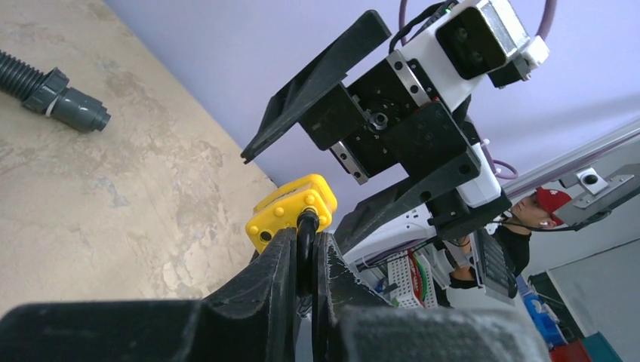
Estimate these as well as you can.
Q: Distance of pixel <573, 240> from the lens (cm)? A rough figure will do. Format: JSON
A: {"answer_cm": 271}
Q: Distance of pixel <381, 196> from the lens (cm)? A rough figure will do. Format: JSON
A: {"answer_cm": 26}
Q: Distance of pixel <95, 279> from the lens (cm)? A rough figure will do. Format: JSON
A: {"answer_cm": 42}
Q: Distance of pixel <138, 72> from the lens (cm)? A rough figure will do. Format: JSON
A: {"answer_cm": 67}
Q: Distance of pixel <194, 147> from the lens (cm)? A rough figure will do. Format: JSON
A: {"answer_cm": 69}
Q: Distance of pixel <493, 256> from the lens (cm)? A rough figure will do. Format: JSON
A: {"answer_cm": 84}
